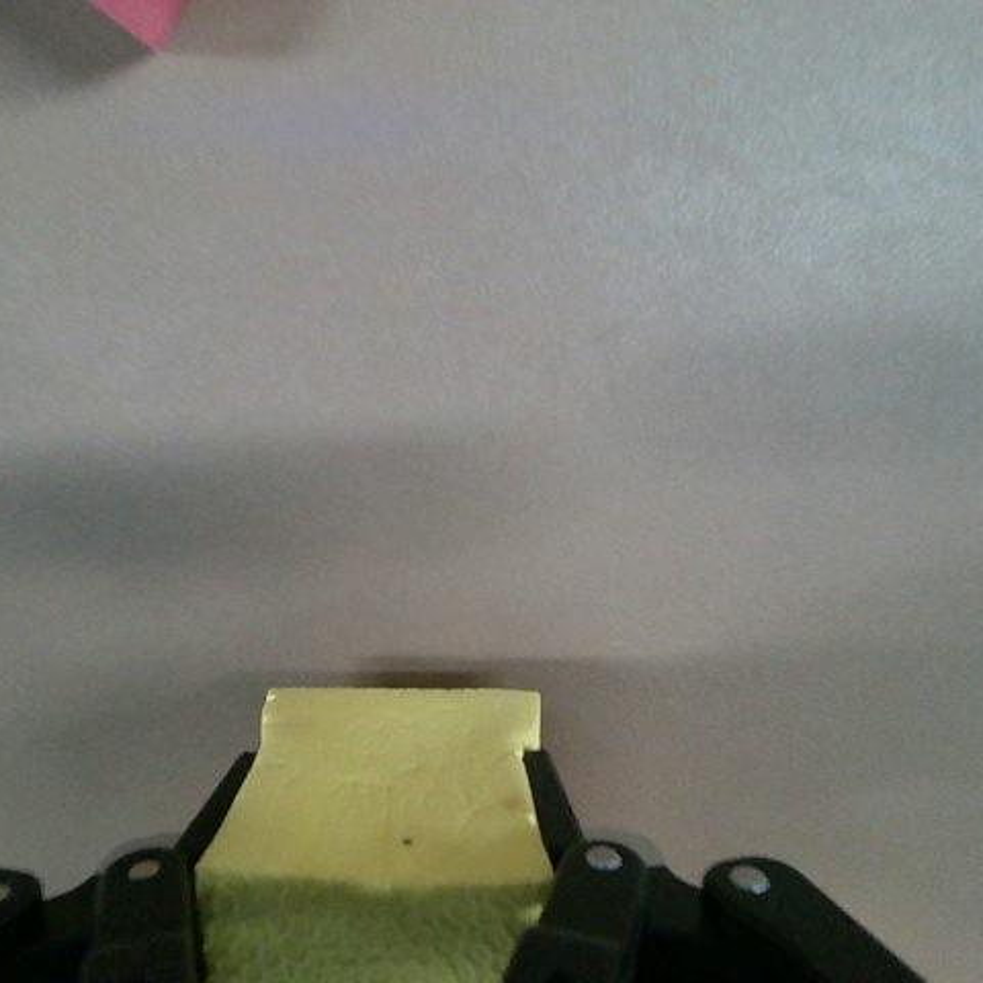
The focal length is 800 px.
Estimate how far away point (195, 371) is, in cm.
19.0
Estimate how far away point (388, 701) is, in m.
0.168
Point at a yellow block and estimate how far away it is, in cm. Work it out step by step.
Location: (375, 787)
Edges: (244, 788), (527, 788)
Apparent span = 527 - 244 = 283 px
Real span ≈ 5.0 cm
Distance from the camera = focal length × real span / apparent span = 800 × 5.0 / 283 = 14.1 cm
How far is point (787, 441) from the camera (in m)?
0.183
